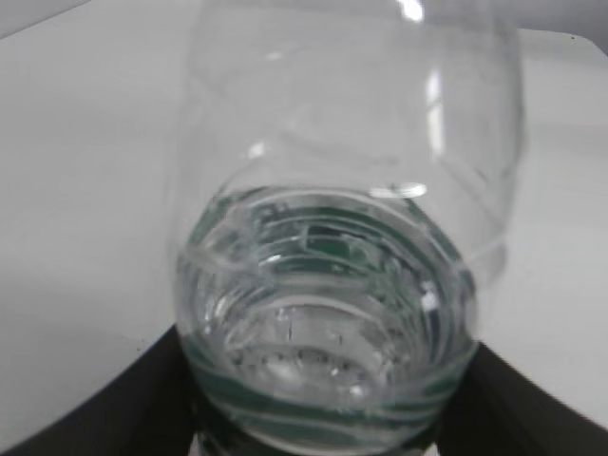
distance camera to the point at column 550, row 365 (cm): 18.5
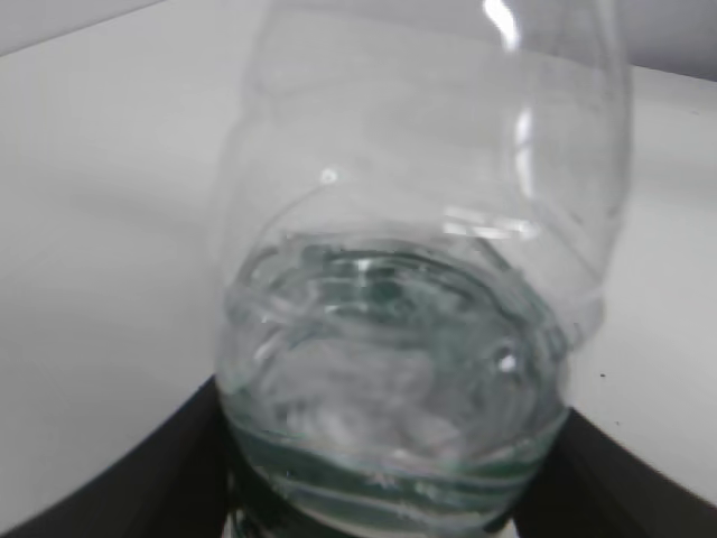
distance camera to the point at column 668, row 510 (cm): 7.0
